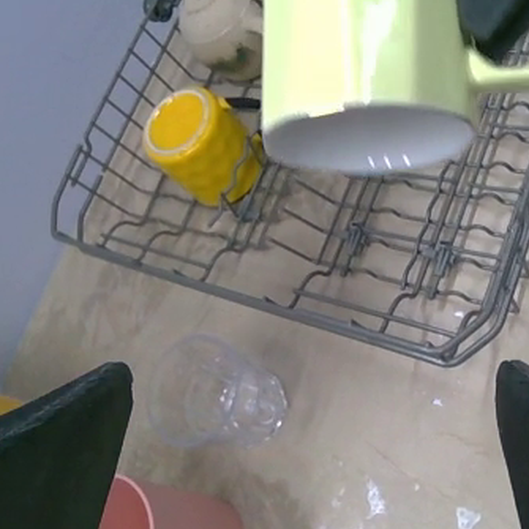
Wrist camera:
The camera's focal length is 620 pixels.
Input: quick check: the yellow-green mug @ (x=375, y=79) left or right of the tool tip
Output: right
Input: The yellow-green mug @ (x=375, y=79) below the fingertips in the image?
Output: No.
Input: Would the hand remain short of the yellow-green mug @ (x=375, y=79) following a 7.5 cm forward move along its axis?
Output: Yes.
